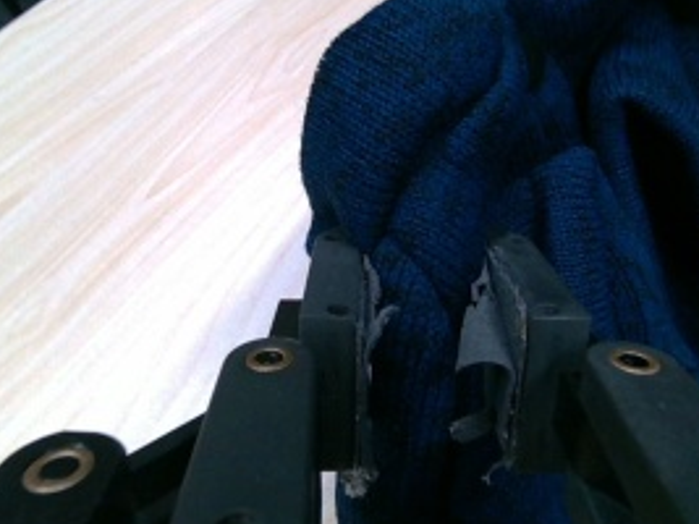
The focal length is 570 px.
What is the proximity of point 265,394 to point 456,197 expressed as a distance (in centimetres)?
4.4

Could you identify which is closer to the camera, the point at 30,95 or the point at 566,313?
the point at 566,313

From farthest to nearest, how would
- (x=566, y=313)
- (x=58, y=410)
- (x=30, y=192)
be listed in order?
1. (x=30, y=192)
2. (x=58, y=410)
3. (x=566, y=313)

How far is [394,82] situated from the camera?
0.084m

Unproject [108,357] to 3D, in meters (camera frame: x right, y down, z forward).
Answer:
(-0.099, 0.039, 0.239)

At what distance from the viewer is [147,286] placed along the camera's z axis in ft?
0.826

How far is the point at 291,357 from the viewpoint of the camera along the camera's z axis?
0.070 meters

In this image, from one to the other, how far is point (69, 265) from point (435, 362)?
0.729ft

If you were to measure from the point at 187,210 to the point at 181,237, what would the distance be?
0.014 metres

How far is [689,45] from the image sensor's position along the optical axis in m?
0.134

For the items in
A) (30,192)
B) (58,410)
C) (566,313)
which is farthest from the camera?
(30,192)

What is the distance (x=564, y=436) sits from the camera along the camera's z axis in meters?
0.076

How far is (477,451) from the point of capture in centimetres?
9.2

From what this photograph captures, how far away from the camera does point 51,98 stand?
1.024ft

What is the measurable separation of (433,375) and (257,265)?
0.558 feet

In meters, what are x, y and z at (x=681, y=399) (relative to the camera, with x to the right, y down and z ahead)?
(0.037, 0.015, 0.061)

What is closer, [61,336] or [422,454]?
[422,454]

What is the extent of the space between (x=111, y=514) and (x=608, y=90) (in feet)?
0.405

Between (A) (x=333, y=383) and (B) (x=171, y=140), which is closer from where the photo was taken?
(A) (x=333, y=383)

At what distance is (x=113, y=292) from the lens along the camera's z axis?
0.829 feet

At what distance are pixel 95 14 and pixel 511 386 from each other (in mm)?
357

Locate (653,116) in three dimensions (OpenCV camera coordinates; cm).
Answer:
(6.9, -3.3, 12.5)

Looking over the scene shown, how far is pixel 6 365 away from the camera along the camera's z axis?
0.242 meters
